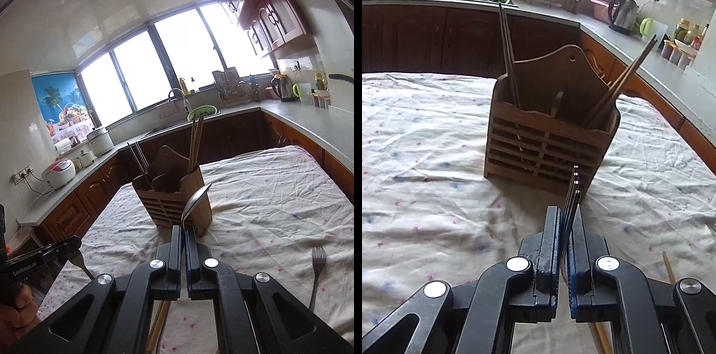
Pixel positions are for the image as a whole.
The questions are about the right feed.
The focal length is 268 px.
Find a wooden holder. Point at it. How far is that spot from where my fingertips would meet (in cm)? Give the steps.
Where the fingertips would meet: pixel (559, 214), depth ≈ 13.1 cm
Wooden holder: pixel (549, 142), depth ≈ 31.6 cm
Ahead = object depth - fingertip depth = 31.6 - 13.1 = 18.5 cm
Right of the fingertips ≈ -1.2 cm
Down from the fingertips ≈ -3.7 cm
Total distance = √(ahead² + right² + down²) = √(18.5² + (-1.2)² + (-3.7)²) = 18.9 cm
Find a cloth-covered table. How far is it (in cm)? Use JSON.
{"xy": [378, 163], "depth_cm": 30.7}
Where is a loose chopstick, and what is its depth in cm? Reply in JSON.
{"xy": [668, 267], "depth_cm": 30.6}
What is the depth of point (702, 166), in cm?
54.3
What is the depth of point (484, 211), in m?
0.305
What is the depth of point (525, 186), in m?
0.362
